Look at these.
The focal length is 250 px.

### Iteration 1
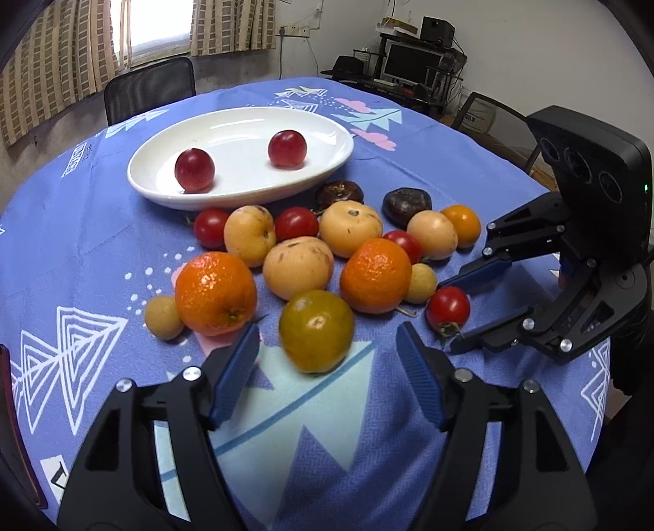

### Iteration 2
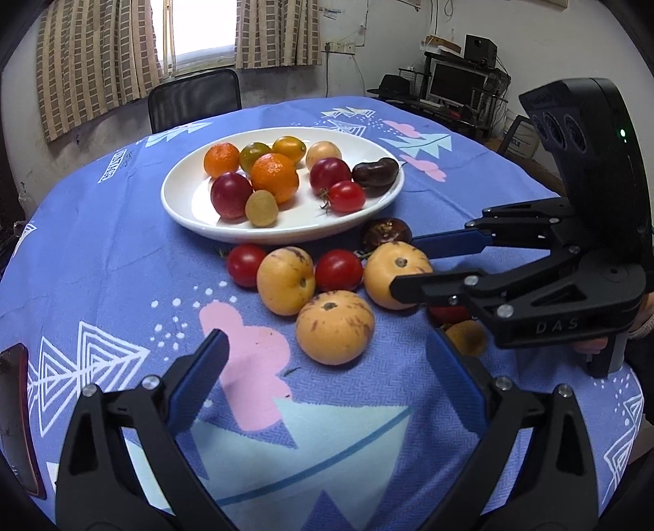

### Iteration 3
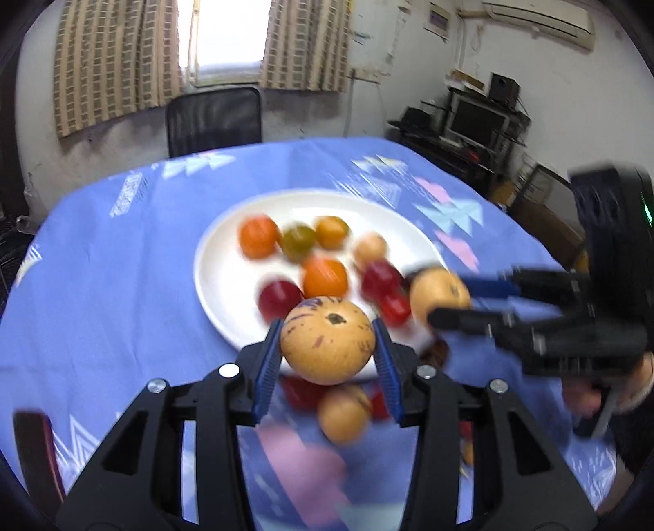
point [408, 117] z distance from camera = 1339mm
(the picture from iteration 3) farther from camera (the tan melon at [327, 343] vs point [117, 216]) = point [117, 216]
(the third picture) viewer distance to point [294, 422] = 152mm
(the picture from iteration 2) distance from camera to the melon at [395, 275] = 146mm
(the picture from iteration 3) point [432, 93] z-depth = 1417mm
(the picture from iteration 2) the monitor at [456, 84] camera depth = 1218mm
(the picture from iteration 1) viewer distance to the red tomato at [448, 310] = 137mm
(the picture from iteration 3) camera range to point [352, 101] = 1299mm
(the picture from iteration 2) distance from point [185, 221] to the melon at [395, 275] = 150mm
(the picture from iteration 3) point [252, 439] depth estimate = 137mm
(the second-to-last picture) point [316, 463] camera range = 90mm
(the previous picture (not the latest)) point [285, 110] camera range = 507mm
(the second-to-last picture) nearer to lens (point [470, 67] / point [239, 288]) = point [239, 288]
